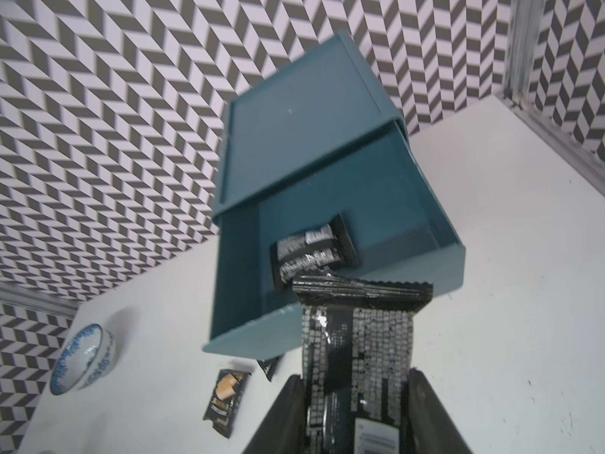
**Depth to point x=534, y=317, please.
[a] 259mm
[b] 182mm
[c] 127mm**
[a] 259mm

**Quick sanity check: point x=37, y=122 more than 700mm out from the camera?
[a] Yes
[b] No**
[b] No

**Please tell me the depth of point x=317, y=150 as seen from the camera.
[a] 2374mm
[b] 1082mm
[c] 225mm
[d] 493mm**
[c] 225mm

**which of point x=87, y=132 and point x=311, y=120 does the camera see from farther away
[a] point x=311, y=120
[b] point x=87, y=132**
[b] point x=87, y=132

